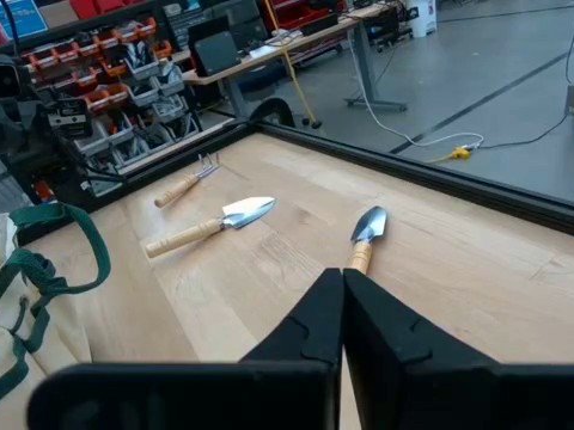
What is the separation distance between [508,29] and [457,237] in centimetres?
470.0

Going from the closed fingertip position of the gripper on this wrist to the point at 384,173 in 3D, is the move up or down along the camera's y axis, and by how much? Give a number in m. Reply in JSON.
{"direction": "up", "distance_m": 0.071}

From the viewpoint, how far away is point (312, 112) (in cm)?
361.3

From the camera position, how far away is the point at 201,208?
57.6cm

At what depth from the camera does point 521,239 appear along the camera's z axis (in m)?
0.316

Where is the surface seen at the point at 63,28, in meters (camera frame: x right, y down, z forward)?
(-1.124, -0.944, 1.978)

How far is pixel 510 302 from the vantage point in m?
0.269

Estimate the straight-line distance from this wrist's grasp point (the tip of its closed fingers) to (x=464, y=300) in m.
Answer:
0.217

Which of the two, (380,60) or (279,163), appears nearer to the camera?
(279,163)

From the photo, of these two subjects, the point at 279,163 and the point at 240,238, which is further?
the point at 279,163

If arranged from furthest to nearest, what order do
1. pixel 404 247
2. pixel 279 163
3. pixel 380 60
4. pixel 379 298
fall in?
pixel 380 60, pixel 279 163, pixel 404 247, pixel 379 298

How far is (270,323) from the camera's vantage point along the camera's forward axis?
13.04 inches

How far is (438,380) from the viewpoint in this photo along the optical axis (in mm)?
46

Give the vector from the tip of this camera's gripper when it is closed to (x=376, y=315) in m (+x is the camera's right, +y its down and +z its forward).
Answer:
(0.003, 0.000, -0.034)

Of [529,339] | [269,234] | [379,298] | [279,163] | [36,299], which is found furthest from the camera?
[279,163]

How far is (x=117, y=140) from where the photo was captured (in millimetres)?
2184

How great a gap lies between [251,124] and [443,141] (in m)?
1.894

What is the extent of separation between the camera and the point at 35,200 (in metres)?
0.681

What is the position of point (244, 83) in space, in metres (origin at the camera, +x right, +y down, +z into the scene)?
(-0.318, -0.999, 2.938)

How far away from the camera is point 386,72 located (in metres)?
3.992

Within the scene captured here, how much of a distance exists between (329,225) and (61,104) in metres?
0.416

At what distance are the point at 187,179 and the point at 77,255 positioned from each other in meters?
0.200

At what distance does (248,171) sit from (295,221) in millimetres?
212

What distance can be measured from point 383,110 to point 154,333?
305.2cm

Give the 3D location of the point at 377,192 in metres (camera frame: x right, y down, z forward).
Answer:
(0.107, -0.026, 0.454)

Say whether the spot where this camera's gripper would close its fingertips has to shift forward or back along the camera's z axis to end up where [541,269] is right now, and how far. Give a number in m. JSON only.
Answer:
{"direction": "forward", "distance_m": 0.175}

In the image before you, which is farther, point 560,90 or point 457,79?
point 457,79
